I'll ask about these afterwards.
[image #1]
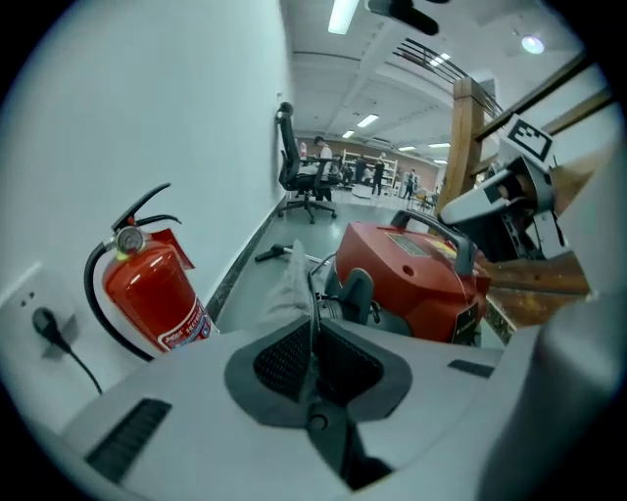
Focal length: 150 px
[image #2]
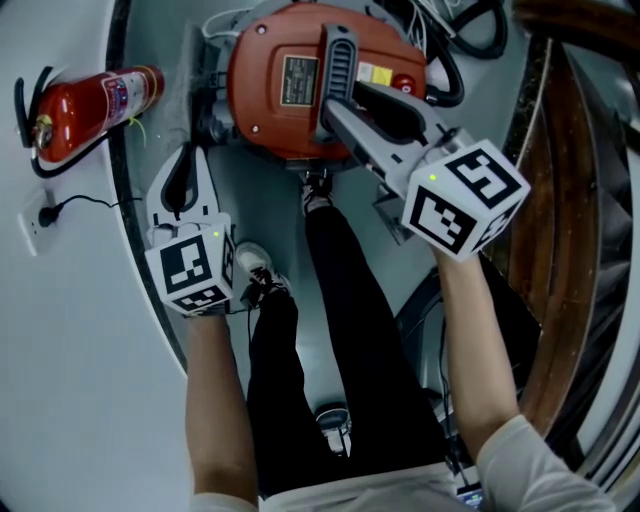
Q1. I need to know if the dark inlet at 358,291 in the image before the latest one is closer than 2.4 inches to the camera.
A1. no

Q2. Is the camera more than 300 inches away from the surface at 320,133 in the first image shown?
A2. no

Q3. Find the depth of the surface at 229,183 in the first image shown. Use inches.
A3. 22.0 inches

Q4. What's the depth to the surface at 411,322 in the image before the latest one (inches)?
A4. 4.4 inches

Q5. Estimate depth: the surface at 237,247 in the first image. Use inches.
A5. 27.2 inches

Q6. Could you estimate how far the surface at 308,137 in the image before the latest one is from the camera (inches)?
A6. 196.5 inches

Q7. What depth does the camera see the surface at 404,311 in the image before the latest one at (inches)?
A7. 4.5 inches

